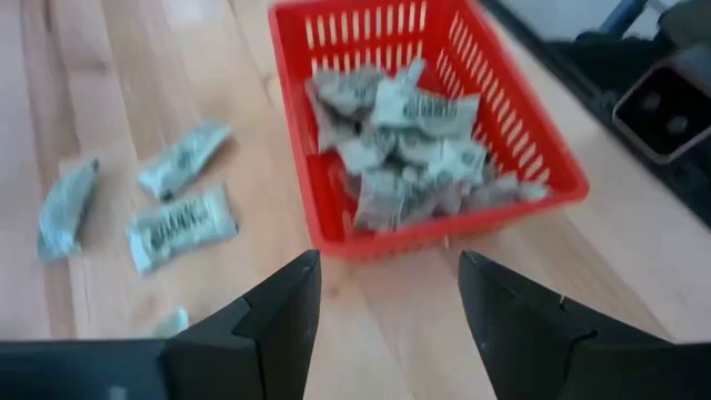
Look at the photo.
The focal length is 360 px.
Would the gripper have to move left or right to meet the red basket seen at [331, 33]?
left
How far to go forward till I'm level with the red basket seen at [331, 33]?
5.4 in
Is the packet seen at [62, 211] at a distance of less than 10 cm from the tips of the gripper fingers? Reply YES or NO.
NO
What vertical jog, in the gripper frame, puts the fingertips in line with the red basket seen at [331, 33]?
3.0 in up
